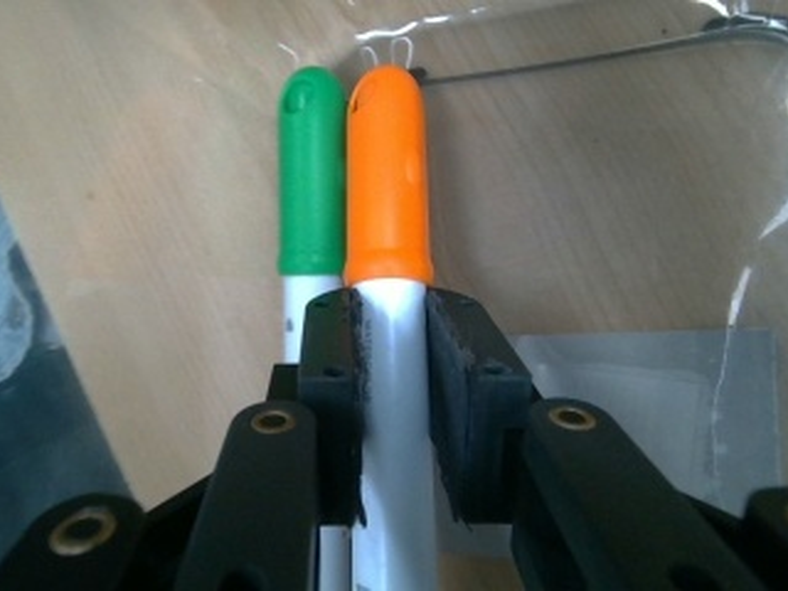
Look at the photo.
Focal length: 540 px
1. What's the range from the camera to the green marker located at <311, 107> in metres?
0.123
